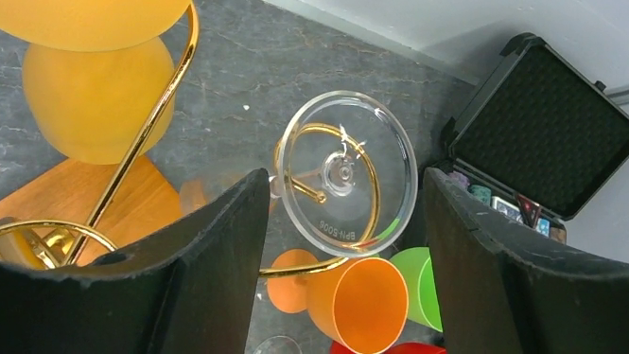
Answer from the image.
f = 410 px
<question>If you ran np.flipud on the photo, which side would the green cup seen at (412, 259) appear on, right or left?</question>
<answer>right</answer>
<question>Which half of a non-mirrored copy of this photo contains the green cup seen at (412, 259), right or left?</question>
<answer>right</answer>
